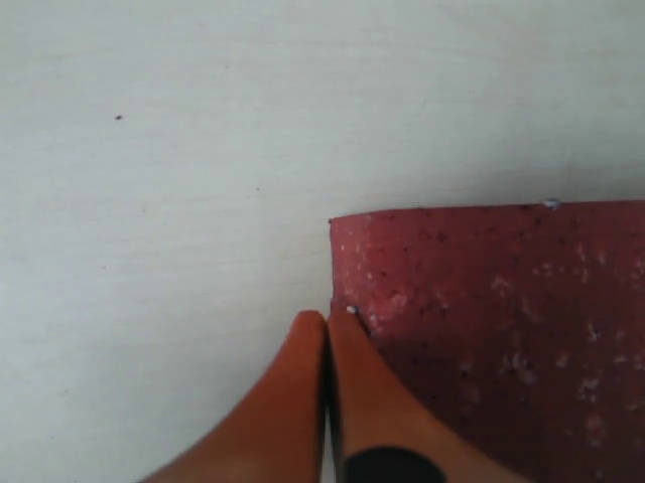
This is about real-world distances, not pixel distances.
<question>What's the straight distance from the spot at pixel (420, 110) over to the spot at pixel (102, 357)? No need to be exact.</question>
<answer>0.12 m</answer>
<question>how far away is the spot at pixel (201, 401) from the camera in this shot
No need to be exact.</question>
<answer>0.14 m</answer>
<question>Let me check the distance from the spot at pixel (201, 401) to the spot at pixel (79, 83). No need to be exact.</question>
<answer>0.10 m</answer>
